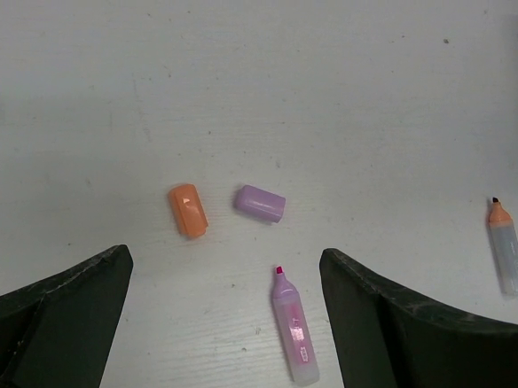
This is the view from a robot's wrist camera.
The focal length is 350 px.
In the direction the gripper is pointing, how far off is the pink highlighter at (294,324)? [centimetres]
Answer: approx. 3.5 centimetres
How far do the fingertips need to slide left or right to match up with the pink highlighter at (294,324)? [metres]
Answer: 0.054 metres to the right
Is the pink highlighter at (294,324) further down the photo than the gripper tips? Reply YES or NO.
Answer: YES
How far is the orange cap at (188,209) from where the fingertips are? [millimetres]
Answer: approx. 144 millimetres
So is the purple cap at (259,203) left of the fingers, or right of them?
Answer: right
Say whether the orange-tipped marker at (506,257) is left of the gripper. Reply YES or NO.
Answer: NO
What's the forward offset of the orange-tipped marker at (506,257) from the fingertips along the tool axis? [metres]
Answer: approx. 0.113 metres
